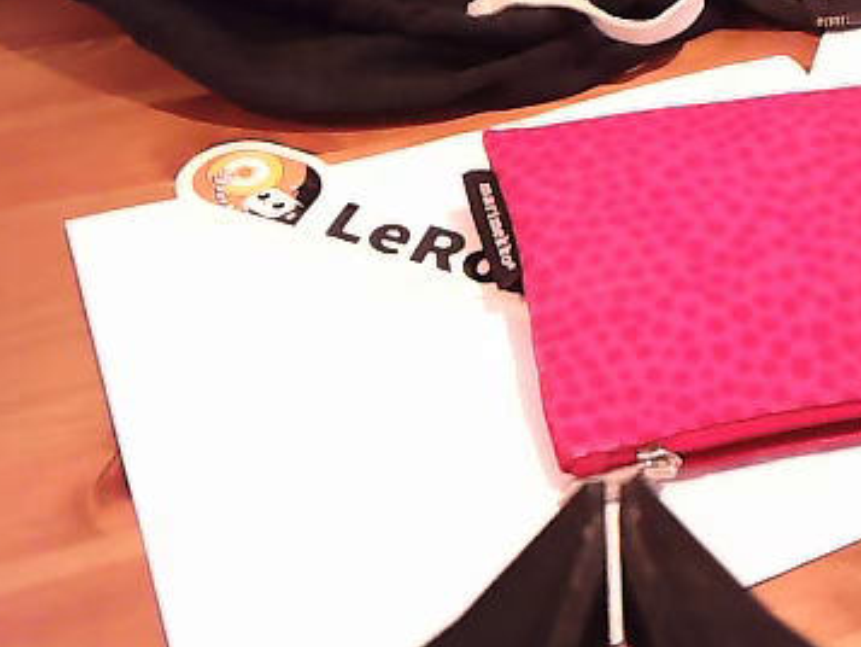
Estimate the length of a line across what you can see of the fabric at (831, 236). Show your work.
True size ≈ 12.2 cm
Endpoints: (813, 92), (858, 439)
Size in pixels = sqrt((858 - 813)^2 + (439 - 92)^2) = 350 px
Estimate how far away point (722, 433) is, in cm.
31.5
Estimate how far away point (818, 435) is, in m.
0.333
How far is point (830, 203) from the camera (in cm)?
35.3
